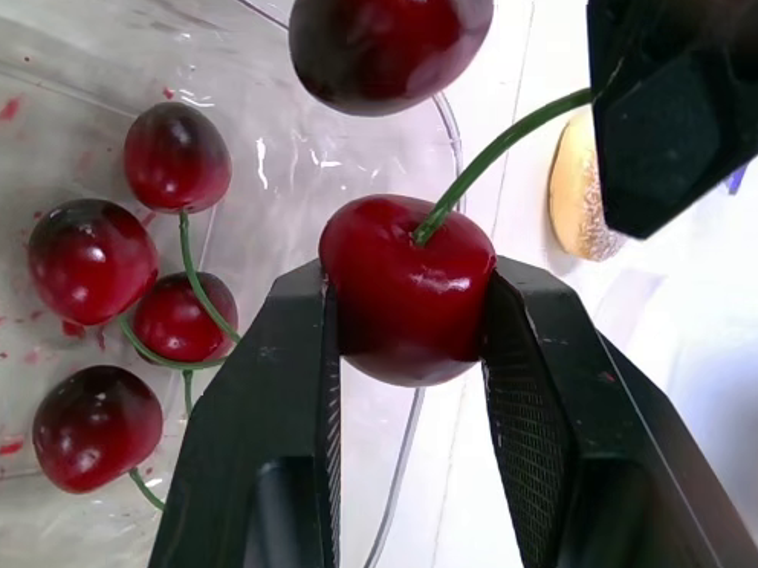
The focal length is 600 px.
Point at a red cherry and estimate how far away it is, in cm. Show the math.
Pixel: (408, 300)
Endpoints: (385, 381), (416, 200)
Apparent size = sqrt((416 - 385)^2 + (381 - 200)^2) = 184 px
True size: about 2.8 cm
Distance = focal length * true size / apparent size = 600 * 2.8 / 184 = 9.1 cm
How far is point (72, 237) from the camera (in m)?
0.14
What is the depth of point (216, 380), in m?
0.07
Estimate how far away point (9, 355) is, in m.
0.15
